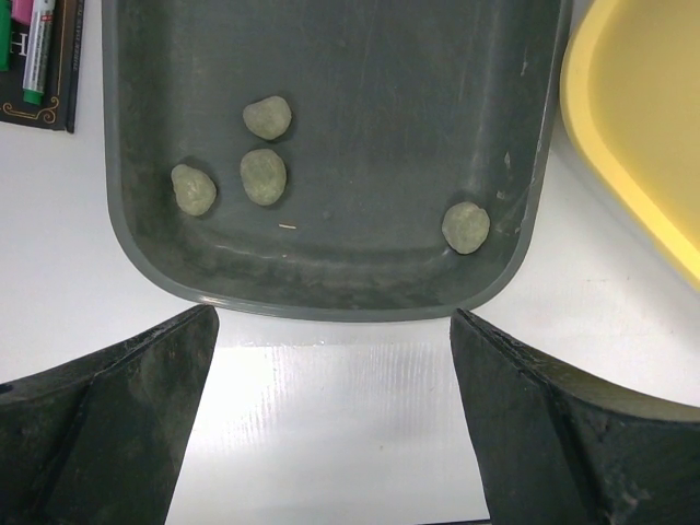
Guess how far the spot at pixel x=284, y=199 is from the lens. [millimetres] Answer: 311
Determine whether the spot at pixel x=558, y=234 is positioned at a distance of less than 100 millimetres from the camera. Write 1 for yes and 0 for no. Answer: 0
Camera-to-spot at pixel x=385, y=83 range, in millimetres? Answer: 305
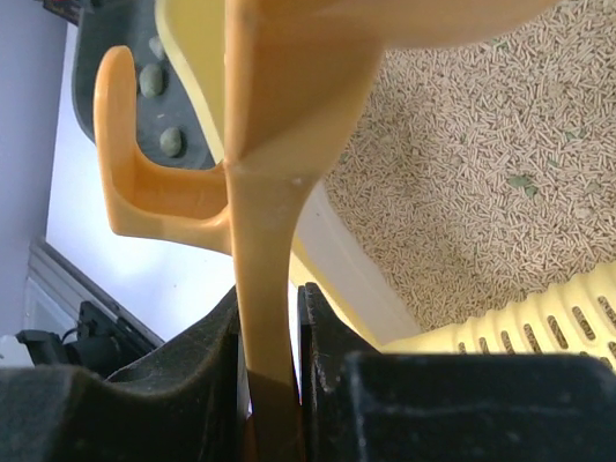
Guess how far the spot at pixel x=316, y=328 is from the lens. [millimetres] Answer: 100
Determine whether the spot at pixel x=187, y=320 is positioned at a distance of less than 300 millimetres from the camera. Write 1 for yes and 0 for no. Answer: 0
Camera-to-spot at pixel x=197, y=262 range, in millimetres? Answer: 504
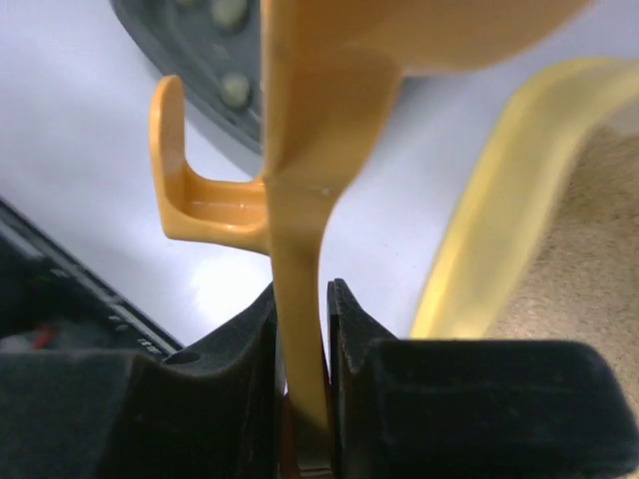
Guess how far the spot at pixel x=36, y=195 is from the lens. [millimetres] Answer: 400
Determine whether the spot at pixel x=511, y=205 is positioned at a distance of less than 600 millimetres from the camera. Write 1 for yes and 0 for no. Answer: 1
Camera-to-spot at pixel x=152, y=268 range, in millimetres? Answer: 400
